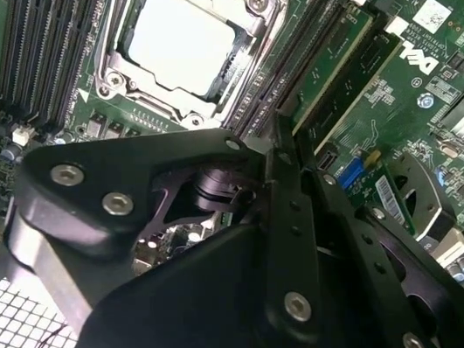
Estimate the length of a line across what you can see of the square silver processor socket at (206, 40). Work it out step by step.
Actual size: about 7.8 cm
Opposite edges: (108, 17), (266, 55)
Size in the image = sqrt((266 - 108)^2 + (55 - 17)^2) = 163 px
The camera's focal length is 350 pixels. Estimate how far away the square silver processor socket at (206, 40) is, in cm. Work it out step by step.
Depth = focal length * actual size / size in the image = 350 * 7.8 / 163 = 16.7 cm
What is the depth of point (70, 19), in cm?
16.7
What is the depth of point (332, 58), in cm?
15.9
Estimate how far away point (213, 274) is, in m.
0.07
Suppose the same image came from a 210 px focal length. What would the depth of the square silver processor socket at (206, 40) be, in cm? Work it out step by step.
Depth = focal length * actual size / size in the image = 210 * 7.8 / 163 = 10.0 cm
